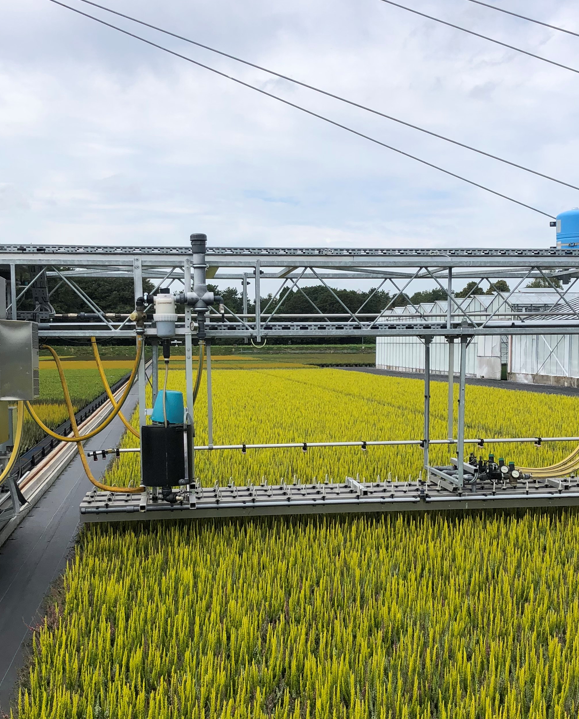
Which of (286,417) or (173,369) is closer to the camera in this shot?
(286,417)

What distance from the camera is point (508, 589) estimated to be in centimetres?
515

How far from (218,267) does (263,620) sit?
12.7ft

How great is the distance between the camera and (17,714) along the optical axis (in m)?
3.82

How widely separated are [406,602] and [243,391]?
715 inches

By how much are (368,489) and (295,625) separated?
10.3ft

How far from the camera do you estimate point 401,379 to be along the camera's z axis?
105 feet

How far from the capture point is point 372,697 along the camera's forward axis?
12.2 ft

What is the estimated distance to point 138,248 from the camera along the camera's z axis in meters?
7.11

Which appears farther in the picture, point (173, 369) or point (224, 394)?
point (173, 369)

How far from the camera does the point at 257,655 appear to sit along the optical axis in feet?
14.1

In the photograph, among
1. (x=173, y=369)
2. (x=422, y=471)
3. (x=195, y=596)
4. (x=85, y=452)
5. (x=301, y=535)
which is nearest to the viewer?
(x=195, y=596)

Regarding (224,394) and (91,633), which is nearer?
(91,633)

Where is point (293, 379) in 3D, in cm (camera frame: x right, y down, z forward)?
(20, 91, 3176)

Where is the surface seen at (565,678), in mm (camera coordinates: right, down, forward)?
(1551, 1796, 3795)

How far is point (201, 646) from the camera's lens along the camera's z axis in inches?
172

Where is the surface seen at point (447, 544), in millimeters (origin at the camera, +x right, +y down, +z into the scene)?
(1481, 1739, 6399)

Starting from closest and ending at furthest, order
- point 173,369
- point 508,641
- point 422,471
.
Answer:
point 508,641
point 422,471
point 173,369

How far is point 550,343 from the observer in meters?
29.1

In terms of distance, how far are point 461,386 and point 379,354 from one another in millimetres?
37399

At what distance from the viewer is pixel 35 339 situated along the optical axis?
666 cm

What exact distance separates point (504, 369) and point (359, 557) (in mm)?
29596

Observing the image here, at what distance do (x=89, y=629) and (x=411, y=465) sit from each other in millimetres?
6245
